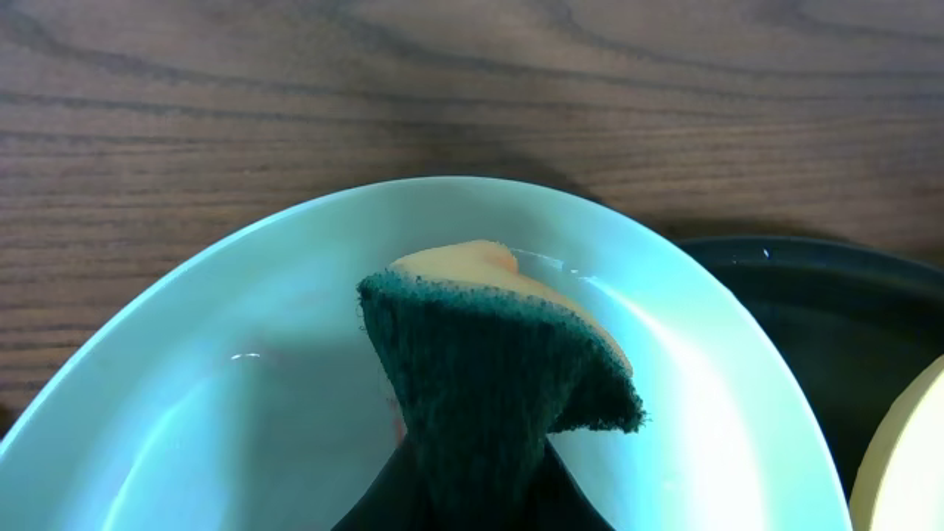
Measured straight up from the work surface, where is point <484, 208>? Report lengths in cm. 3.2 centimeters.
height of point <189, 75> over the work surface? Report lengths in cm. 0.0 centimeters.
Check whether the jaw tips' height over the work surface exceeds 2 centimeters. Yes.
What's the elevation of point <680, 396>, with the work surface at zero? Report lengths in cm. 2.5 centimeters.
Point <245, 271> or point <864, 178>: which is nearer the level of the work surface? Point <864, 178>.
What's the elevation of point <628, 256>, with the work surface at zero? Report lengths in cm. 3.4 centimeters.
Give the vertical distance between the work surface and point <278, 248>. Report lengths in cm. 2.8 centimeters.
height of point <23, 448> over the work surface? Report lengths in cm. 2.2 centimeters.
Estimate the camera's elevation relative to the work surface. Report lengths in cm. 14.9 centimeters.
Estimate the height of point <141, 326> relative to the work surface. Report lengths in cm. 2.5 centimeters.
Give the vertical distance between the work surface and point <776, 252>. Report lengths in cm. 1.9 centimeters.
